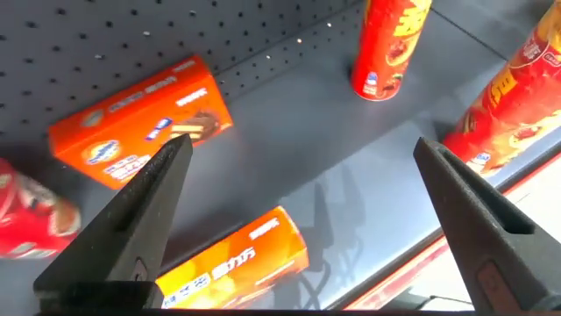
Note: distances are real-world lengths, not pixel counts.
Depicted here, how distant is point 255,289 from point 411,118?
0.281 metres

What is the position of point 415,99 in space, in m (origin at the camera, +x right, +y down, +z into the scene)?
(0.181, -0.082, 0.382)

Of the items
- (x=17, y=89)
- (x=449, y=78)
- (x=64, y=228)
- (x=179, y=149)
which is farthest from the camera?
(x=449, y=78)

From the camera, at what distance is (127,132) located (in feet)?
1.005

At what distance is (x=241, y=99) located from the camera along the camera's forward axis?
41.1 cm

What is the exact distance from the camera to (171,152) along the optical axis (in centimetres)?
10.6

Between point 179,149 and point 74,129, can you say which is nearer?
point 179,149

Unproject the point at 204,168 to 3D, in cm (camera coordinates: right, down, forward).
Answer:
(-9.4, 0.9, 36.6)

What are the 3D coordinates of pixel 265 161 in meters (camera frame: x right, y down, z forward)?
(-0.017, -0.001, 0.362)

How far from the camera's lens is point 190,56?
327 millimetres

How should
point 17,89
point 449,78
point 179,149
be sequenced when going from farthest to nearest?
point 449,78 > point 17,89 > point 179,149

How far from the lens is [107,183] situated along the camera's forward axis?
35.1 cm

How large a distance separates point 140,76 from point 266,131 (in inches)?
6.30

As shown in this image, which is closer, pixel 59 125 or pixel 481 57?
pixel 59 125

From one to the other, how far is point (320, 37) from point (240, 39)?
0.127 meters

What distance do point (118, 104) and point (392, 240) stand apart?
319 mm

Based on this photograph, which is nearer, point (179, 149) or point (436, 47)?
point (179, 149)

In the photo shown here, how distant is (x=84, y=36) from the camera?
10.17 inches

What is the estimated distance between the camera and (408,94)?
38.7cm

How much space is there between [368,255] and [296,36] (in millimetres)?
290

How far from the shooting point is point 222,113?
0.363 m

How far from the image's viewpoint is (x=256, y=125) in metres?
0.387
